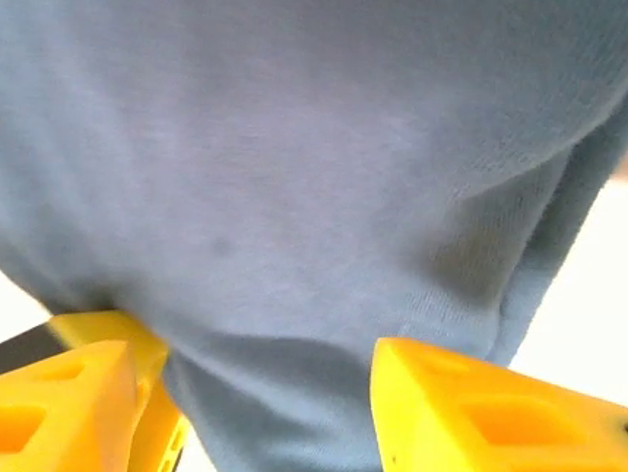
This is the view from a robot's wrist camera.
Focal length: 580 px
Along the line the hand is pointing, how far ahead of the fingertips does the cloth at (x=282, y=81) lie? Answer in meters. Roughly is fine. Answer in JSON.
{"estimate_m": 0.05}
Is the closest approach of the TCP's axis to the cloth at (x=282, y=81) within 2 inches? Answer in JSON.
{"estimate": true}
